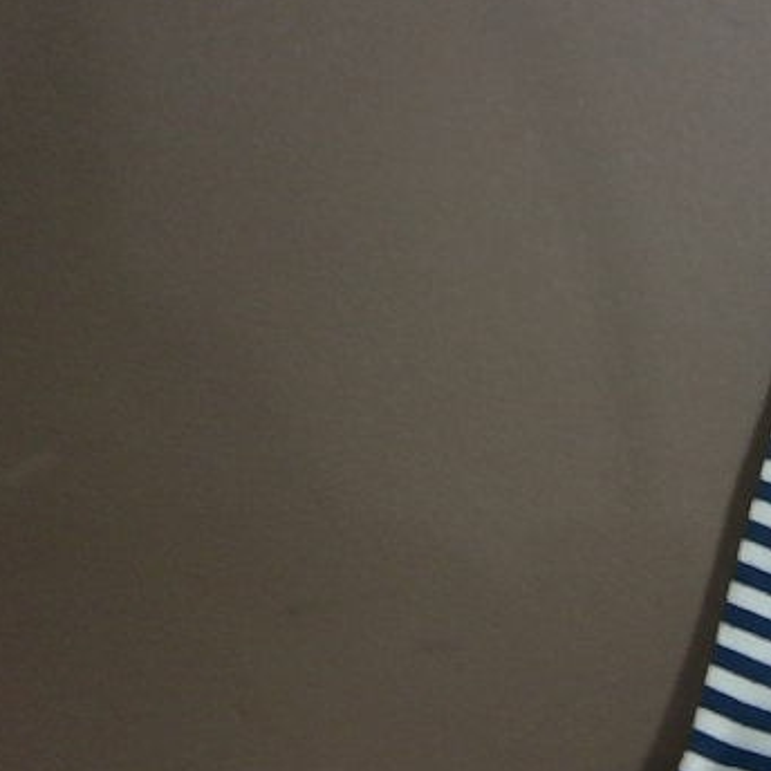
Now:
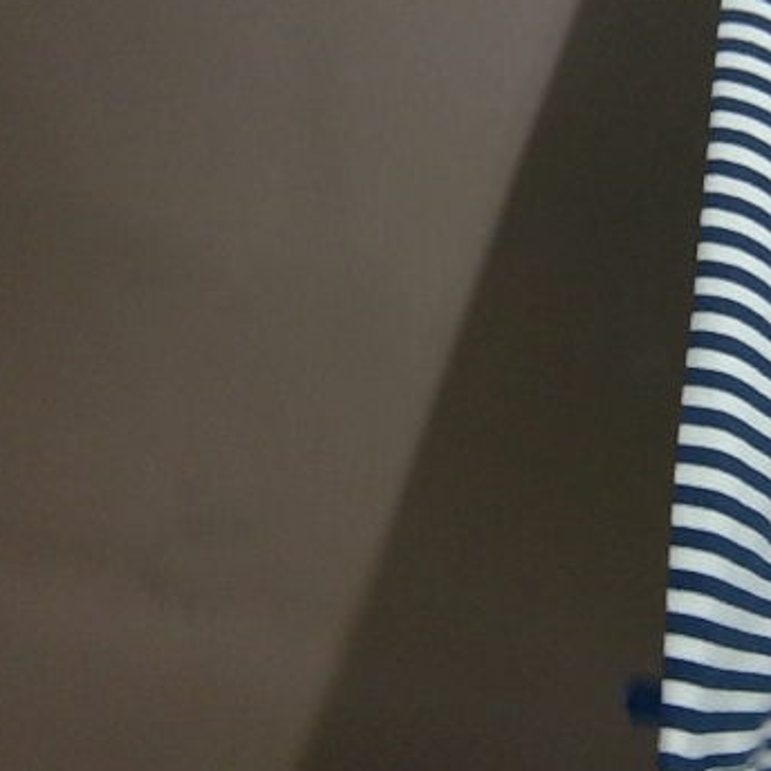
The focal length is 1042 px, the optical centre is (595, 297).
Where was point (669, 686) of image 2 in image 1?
moved
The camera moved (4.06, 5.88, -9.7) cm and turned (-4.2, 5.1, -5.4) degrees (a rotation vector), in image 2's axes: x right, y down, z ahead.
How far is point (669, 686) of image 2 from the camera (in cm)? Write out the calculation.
Same point in image 1: it moved, so can't triangulate
Estimated depth ≈ 16.3 cm
